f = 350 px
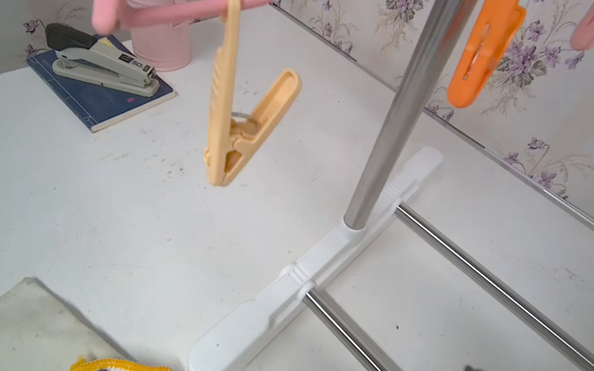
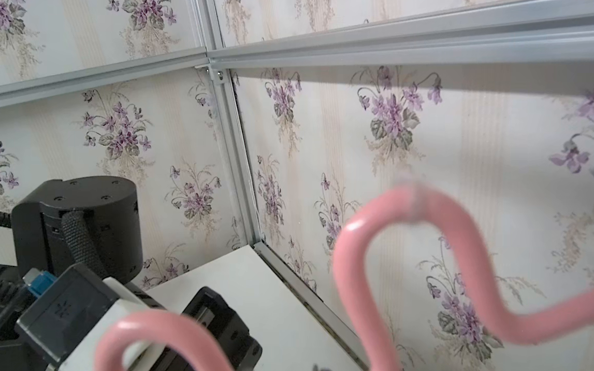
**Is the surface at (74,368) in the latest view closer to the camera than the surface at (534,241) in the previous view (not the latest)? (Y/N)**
Y

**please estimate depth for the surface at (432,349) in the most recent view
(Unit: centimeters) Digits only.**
41.2

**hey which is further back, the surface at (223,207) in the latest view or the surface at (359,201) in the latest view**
surface at (223,207) in the latest view

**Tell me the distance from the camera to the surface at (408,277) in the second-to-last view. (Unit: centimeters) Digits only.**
39.7

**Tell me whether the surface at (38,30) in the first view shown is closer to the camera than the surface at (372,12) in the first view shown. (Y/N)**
Y

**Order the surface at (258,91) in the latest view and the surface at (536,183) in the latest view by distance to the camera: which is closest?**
surface at (536,183) in the latest view

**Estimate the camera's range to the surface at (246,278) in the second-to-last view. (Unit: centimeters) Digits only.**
35.9

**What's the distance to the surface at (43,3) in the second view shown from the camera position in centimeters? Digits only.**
55.5

